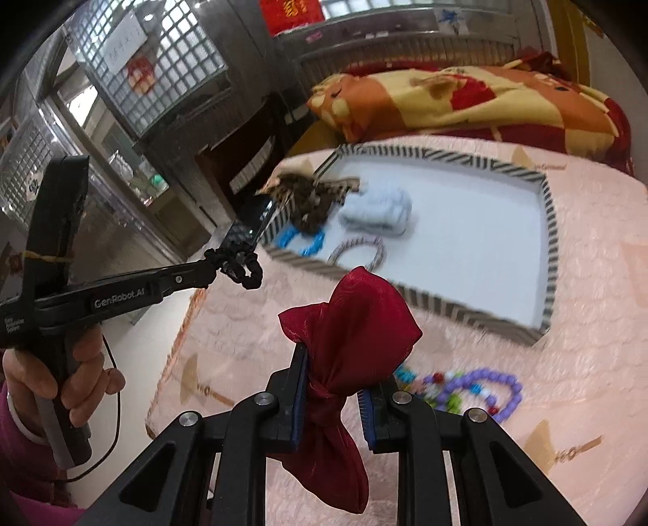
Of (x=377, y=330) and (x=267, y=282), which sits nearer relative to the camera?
(x=377, y=330)

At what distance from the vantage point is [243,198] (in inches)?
21.29

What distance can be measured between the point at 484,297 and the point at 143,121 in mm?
1270

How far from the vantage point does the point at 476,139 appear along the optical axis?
0.952ft

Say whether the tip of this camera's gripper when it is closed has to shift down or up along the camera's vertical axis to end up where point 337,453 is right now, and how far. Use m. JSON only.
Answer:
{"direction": "down", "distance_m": 0.034}

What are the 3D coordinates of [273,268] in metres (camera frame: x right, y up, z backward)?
(-0.069, 0.023, -0.317)

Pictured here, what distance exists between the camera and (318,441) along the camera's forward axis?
89 mm

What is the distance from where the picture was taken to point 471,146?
291 mm

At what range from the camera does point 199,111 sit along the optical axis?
0.66 metres

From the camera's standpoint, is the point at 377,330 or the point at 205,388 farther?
the point at 205,388

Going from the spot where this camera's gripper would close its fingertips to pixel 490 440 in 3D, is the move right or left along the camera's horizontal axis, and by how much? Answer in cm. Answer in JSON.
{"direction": "right", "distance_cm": 4.5}

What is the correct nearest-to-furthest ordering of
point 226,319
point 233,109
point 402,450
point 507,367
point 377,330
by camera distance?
point 402,450, point 377,330, point 507,367, point 226,319, point 233,109

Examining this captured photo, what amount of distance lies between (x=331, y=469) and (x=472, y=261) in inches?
8.94

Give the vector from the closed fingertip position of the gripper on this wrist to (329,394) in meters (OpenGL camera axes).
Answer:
(0.000, -0.005, 0.040)

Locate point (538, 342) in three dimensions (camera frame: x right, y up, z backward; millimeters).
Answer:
(189, -50, -159)

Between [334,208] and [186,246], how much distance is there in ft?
6.68

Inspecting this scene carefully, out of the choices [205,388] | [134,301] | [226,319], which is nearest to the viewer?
[134,301]

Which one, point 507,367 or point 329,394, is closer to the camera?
point 329,394

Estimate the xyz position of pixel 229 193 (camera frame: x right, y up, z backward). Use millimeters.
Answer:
(-212, 203, -492)

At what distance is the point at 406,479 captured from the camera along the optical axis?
4.5cm

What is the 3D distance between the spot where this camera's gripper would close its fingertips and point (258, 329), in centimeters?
16.6

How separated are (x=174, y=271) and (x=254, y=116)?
53.8cm

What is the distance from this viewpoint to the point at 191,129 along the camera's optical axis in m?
0.73

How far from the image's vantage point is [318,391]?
0.298 ft

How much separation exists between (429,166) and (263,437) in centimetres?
37.5

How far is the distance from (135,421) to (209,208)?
63.44 inches

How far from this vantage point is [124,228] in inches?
56.24
